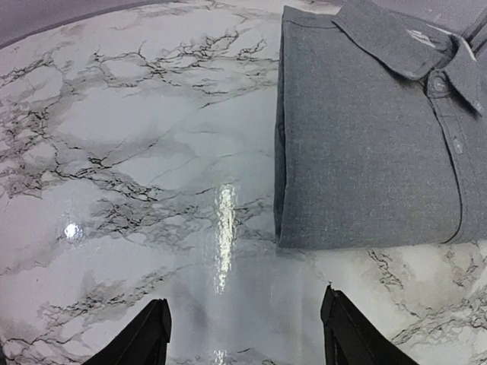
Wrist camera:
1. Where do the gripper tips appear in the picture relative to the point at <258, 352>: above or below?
above
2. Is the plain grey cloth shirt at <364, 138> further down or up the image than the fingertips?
up
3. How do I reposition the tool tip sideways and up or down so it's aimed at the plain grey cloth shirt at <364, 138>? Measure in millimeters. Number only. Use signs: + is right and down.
82, -44
